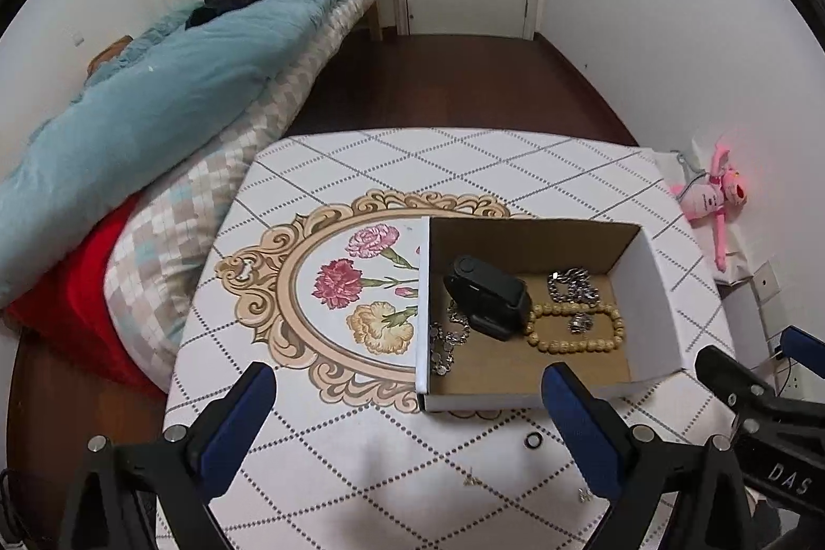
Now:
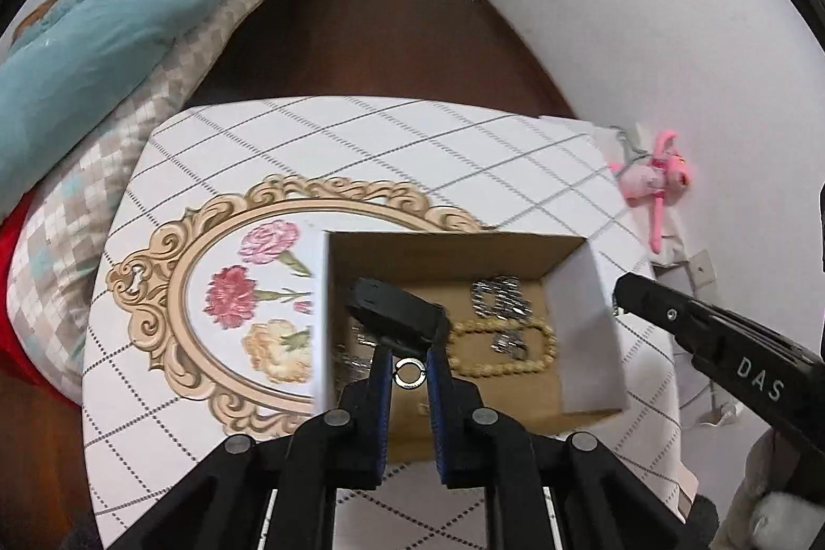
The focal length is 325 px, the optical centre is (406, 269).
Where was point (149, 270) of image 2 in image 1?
[260, 262]
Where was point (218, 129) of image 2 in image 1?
[319, 153]
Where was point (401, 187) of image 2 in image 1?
[484, 199]
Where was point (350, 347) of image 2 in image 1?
[444, 324]
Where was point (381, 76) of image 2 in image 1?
[454, 118]
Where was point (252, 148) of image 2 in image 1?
[352, 168]
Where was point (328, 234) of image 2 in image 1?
[431, 219]
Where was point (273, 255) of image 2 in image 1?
[376, 251]
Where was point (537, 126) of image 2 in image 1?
[597, 147]
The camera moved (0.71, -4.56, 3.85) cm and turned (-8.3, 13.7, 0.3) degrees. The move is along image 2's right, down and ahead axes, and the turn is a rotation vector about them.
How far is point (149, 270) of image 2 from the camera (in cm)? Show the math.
Same point in image 1: (260, 262)
Lens distortion: too large to triangulate
Depth ≈ 20.6 cm
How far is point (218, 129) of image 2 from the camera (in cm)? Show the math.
Same point in image 1: (319, 153)
Lens distortion: too large to triangulate
Depth ≈ 27.3 cm
